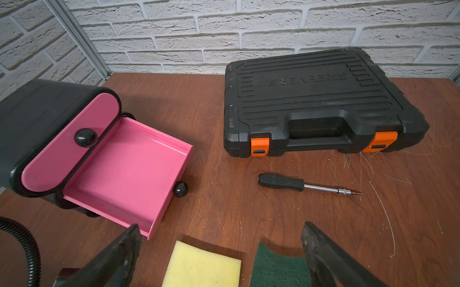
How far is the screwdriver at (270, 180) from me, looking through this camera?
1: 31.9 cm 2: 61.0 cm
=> 1
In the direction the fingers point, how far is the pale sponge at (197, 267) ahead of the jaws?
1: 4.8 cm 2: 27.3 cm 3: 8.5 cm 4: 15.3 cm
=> 3
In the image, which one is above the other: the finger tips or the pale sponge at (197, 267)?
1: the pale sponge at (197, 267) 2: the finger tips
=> 2
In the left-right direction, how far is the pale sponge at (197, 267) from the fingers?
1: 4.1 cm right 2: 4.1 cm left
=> 2
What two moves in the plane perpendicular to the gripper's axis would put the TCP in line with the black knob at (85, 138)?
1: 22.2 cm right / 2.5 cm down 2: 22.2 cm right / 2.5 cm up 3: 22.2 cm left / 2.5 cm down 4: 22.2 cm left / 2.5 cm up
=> 3
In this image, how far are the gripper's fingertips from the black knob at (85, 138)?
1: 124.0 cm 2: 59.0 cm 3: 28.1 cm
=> 3
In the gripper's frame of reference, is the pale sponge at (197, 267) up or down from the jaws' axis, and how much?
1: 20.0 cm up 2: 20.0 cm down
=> 2
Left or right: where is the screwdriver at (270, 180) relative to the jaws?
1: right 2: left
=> 1
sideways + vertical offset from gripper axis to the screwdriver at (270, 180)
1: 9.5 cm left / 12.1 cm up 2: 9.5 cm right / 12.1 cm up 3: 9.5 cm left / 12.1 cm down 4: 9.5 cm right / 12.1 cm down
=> 4
